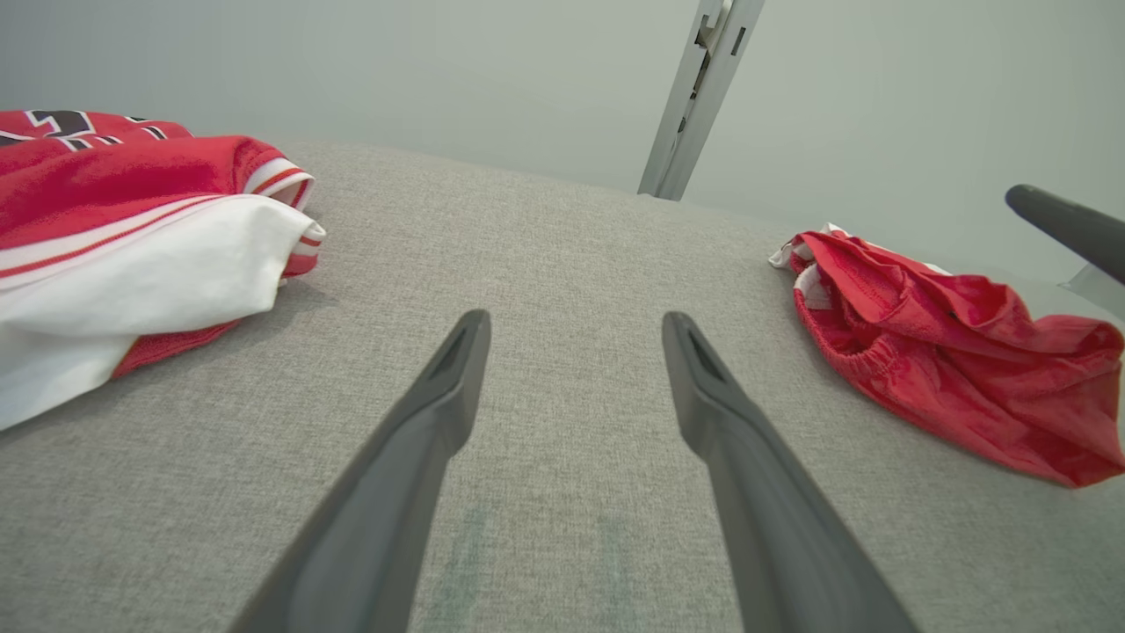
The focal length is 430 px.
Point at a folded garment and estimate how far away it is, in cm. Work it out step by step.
Position in the image: (949, 352)
Edges: (923, 430), (981, 275)
Apparent size = √((981 − 923)² + (430 − 275)²) = 165 px
True size ≈ 8.3 cm
Distance = focal length × true size ÷ apparent size = 430 × 8.3 ÷ 165 = 21.6 cm
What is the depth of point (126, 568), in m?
0.120
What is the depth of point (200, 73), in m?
0.558
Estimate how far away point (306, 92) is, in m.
0.582
